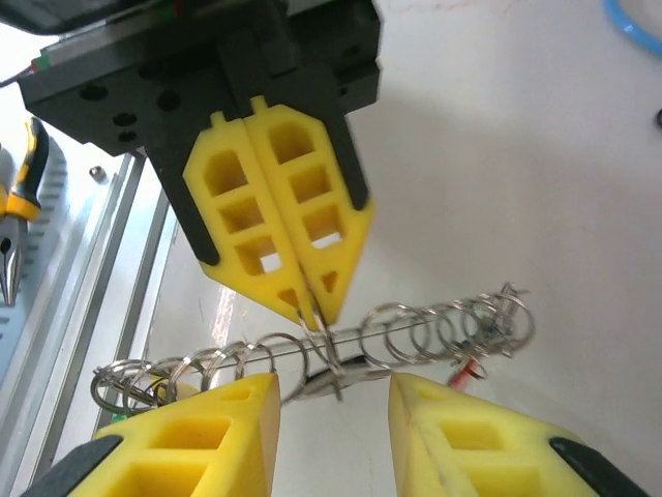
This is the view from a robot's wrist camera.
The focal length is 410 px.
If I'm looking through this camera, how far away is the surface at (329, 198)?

11.0 centimeters

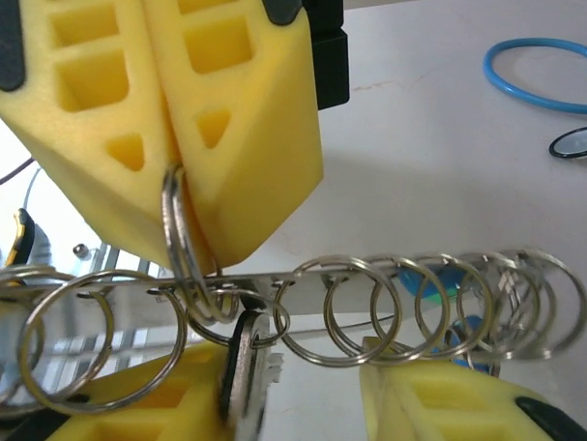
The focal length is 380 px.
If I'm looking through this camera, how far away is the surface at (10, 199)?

37.8 centimeters

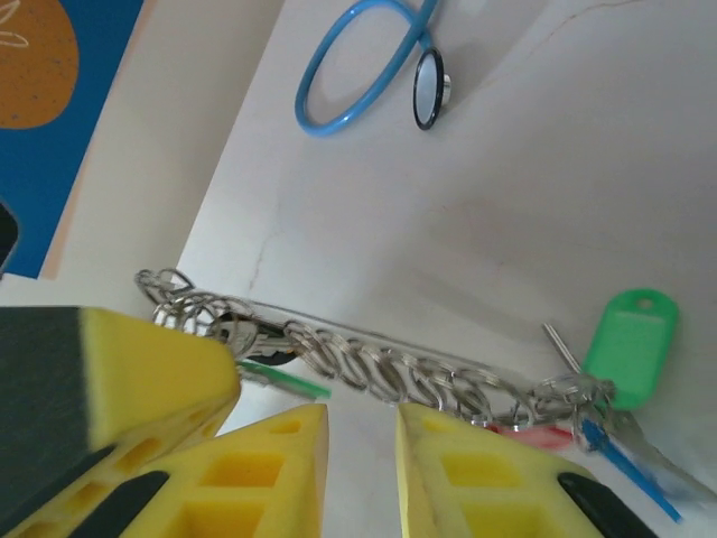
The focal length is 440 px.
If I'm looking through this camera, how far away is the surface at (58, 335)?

10.1 centimeters

